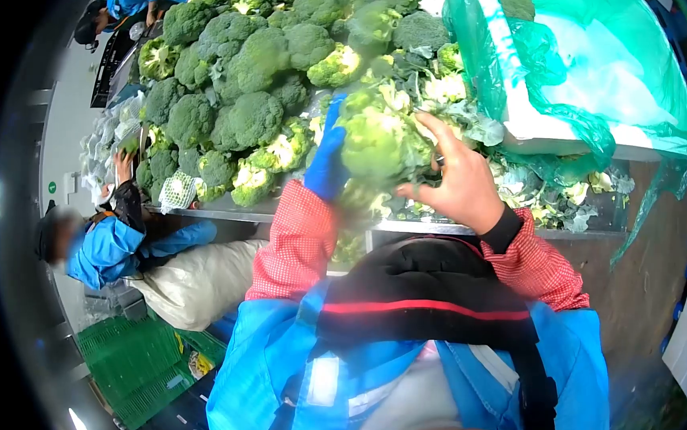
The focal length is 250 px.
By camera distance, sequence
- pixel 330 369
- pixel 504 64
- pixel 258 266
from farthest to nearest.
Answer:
1. pixel 258 266
2. pixel 504 64
3. pixel 330 369

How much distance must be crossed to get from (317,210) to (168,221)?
967mm

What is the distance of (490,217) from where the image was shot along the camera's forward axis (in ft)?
0.808

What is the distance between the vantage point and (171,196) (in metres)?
0.667

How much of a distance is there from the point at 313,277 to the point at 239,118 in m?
0.336

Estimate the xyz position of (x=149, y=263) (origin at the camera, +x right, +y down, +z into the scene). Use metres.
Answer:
(-0.968, 0.230, 0.914)

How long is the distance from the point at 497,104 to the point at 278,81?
41.8 cm

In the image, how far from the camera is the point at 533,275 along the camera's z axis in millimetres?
217

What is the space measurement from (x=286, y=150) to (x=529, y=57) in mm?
484

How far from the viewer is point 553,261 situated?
20.5 cm

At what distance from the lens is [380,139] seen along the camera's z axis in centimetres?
27.2

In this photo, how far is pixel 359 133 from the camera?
0.283 meters

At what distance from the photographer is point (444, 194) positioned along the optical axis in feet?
0.835

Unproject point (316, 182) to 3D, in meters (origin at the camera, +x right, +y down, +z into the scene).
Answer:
(-0.039, -0.046, 0.345)

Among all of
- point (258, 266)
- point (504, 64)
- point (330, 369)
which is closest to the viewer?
point (330, 369)

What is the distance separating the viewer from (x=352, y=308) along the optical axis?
9.34 inches

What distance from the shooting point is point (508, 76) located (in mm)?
214

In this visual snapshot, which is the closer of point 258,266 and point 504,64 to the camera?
point 504,64

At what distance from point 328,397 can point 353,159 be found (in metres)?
0.259

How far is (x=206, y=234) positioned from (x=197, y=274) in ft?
0.692

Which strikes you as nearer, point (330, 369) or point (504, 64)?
point (330, 369)

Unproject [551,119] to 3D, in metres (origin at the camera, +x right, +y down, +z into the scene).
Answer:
(0.245, -0.117, 0.199)
